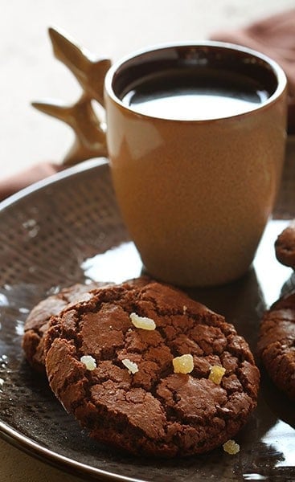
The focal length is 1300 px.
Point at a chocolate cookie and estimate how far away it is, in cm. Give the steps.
Pixel: (151, 371)
Opposite edges: (47, 336), (254, 405)
Size in pixels = sqrt((254 - 47)^2 + (405 - 336)^2) = 218 px
Physical size: about 7.5 cm
Distance = focal length * physical size / size in pixels = 1300 * 7.5 / 218 = 44.7 cm
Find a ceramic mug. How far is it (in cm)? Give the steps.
Pixel: (196, 155)
Opposite edges: (196, 44), (196, 285)
Size in pixels = 285 - 44 = 241 px
Physical size: about 9.5 cm
Distance = focal length * physical size / size in pixels = 1300 * 9.5 / 241 = 51.2 cm
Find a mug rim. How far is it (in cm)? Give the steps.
Pixel: (192, 45)
Opposite edges: (105, 77), (285, 75)
Size in pixels = sqrt((285 - 105)^2 + (77 - 75)^2) = 180 px
Physical size: about 7.2 cm
Distance = focal length * physical size / size in pixels = 1300 * 7.2 / 180 = 52.0 cm
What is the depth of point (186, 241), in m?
0.516
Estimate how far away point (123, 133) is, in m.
0.501
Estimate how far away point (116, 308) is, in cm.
45.9
